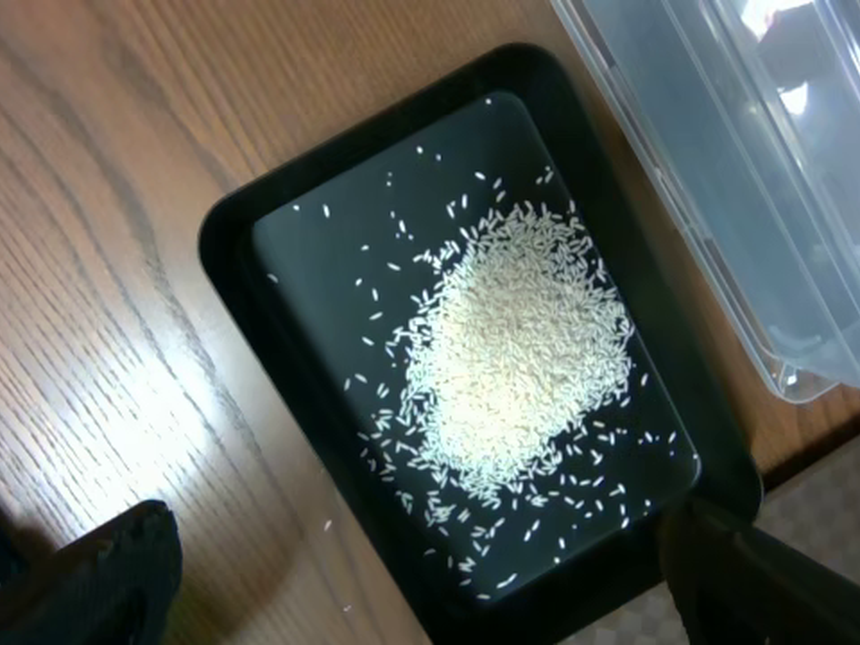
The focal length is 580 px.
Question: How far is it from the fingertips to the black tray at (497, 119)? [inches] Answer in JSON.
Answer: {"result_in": 9.9}

